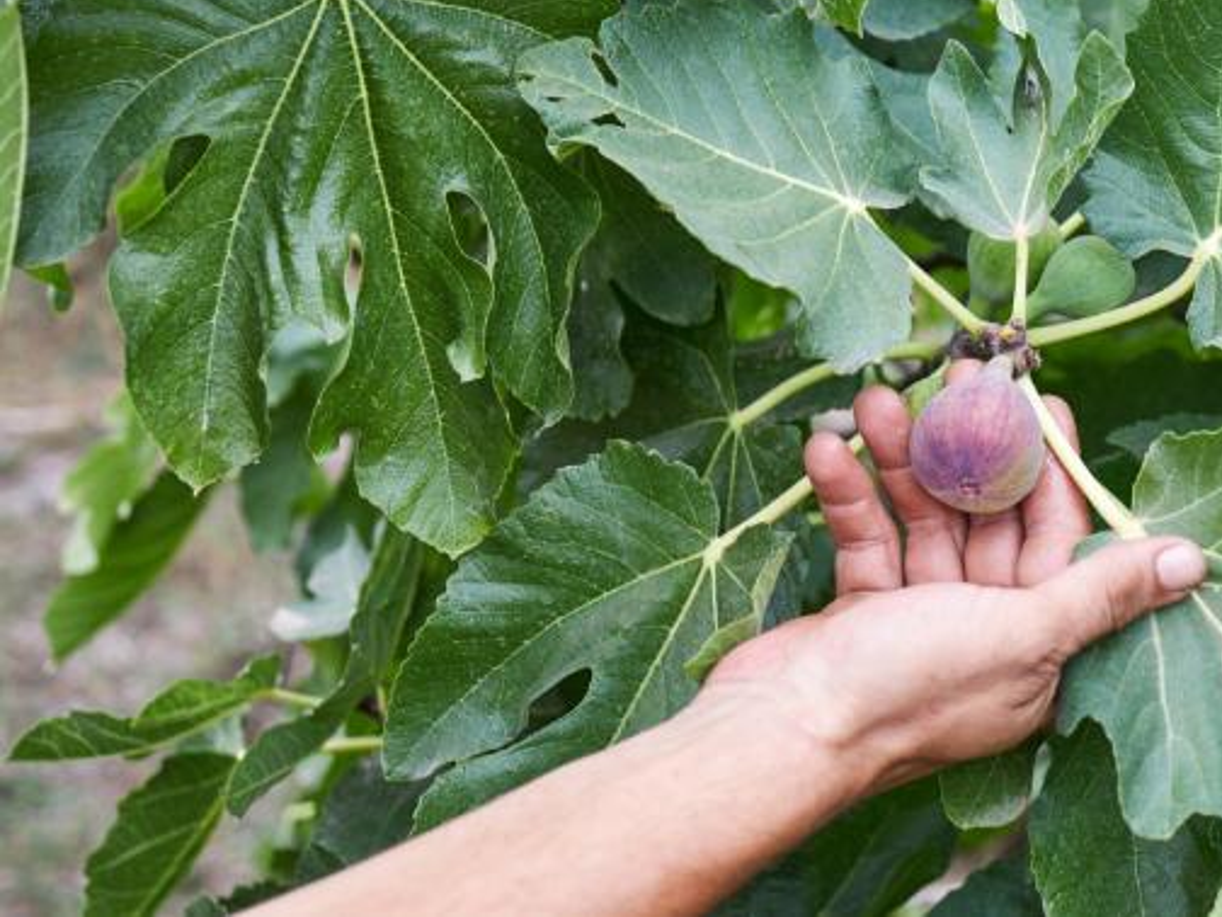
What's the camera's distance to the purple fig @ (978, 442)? About 86.7 centimeters
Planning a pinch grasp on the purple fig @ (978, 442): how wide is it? About 4.1 centimeters
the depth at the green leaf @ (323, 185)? About 95.2 centimeters
